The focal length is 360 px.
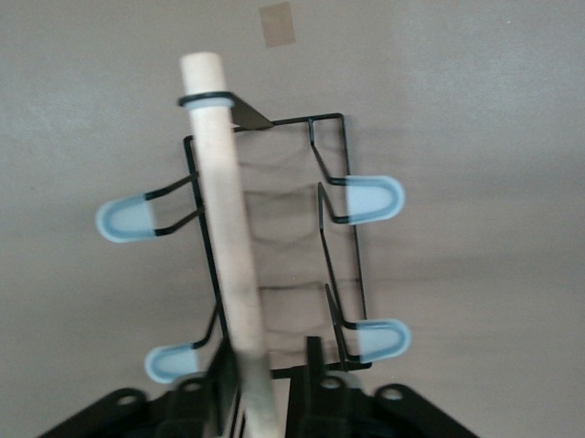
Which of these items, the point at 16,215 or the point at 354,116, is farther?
the point at 16,215

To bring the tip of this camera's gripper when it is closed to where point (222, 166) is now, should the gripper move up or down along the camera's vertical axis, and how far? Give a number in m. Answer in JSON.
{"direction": "up", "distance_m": 0.082}

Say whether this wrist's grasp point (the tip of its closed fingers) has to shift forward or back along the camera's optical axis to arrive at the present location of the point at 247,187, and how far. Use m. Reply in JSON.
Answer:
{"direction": "forward", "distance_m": 0.138}

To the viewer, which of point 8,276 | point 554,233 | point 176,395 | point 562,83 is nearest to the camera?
point 176,395

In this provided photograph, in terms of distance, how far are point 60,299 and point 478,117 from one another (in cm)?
40.5

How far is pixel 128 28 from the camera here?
0.279 meters

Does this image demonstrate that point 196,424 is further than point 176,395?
No

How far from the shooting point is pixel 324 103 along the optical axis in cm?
28.5

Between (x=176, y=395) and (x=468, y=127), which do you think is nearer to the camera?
(x=176, y=395)

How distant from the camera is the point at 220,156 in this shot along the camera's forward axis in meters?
0.126

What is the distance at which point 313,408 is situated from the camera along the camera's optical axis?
0.103 m

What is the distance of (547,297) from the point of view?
0.312m

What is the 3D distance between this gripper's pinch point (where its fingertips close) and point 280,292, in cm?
15.8

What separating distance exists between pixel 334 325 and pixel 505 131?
21.6 centimetres

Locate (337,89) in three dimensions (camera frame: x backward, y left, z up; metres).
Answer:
(-0.282, -0.034, 0.106)

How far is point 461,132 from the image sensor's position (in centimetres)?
28.5

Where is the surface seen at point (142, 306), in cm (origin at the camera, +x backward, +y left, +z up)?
(-33.1, 14.4, -7.8)

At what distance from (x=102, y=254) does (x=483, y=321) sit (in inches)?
13.84

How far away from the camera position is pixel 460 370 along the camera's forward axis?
1.087 feet

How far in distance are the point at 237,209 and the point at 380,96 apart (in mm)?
201

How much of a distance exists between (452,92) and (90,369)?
0.417m

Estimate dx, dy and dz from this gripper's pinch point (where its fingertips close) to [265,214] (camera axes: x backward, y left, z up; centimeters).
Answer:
(-14.2, 1.5, 6.9)

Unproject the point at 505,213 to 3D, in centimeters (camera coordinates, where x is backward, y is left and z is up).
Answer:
(-29.8, -17.8, 0.8)

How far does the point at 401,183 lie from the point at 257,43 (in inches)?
6.39

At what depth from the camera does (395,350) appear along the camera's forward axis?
0.542 ft

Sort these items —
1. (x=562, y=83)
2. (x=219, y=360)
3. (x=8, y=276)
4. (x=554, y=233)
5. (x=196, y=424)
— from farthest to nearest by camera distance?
(x=8, y=276), (x=554, y=233), (x=562, y=83), (x=219, y=360), (x=196, y=424)

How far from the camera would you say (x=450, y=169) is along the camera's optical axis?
29.2cm
